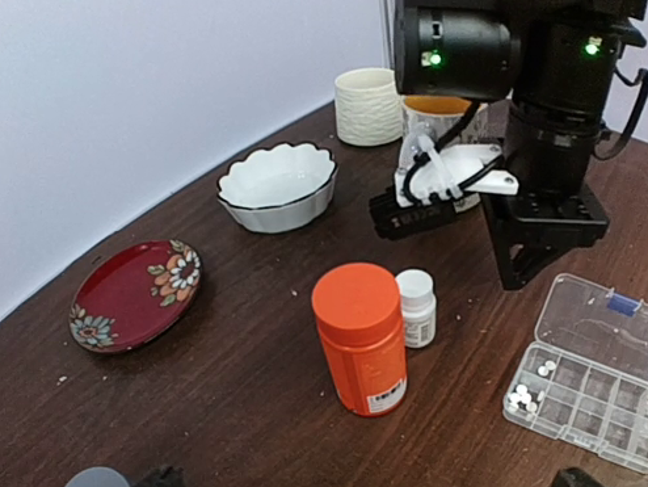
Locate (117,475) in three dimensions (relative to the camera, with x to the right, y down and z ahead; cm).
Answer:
(-10.6, 11.3, 18.3)

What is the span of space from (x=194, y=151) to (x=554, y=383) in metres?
0.558

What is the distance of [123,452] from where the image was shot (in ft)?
1.009

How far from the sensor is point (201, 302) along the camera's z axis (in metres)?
0.423

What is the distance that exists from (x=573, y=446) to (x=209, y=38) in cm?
64.4

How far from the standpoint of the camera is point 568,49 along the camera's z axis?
0.184 metres

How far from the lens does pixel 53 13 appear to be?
41.7 cm

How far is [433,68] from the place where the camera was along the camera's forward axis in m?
0.194

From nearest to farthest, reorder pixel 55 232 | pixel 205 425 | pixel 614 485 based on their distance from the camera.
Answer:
pixel 614 485 < pixel 205 425 < pixel 55 232

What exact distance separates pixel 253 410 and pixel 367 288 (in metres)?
0.147

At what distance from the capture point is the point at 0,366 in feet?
1.319

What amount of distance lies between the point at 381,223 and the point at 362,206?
0.215m

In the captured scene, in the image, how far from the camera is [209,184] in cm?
60.3

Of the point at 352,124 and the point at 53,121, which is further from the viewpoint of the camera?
the point at 352,124

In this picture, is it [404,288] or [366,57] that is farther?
[366,57]

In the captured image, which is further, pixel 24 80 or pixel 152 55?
pixel 152 55

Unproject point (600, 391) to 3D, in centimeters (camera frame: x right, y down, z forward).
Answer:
(20.2, 10.8, 26.7)

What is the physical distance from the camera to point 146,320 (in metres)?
0.408

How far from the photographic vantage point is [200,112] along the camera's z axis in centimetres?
61.5

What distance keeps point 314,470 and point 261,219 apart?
26.6cm

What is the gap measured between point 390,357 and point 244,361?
15.1 cm

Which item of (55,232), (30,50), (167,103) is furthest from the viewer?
(167,103)

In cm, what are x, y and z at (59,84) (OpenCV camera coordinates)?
(-32.7, -19.7, 45.7)
